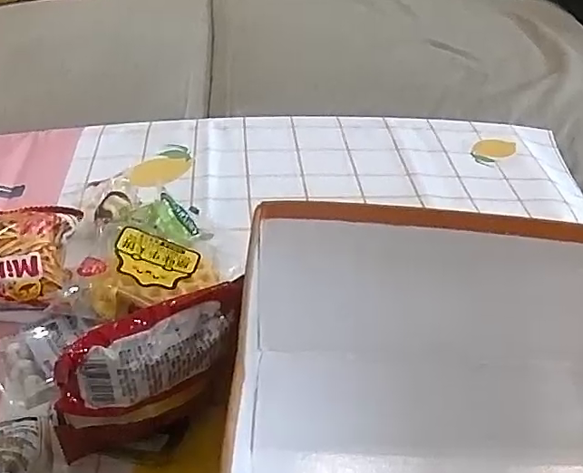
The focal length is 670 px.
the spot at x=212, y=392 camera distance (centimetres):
37.9
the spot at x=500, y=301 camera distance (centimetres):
39.8
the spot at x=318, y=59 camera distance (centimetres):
83.8
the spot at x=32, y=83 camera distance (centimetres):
78.3
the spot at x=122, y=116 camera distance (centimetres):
73.3
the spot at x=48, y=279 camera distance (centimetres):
42.8
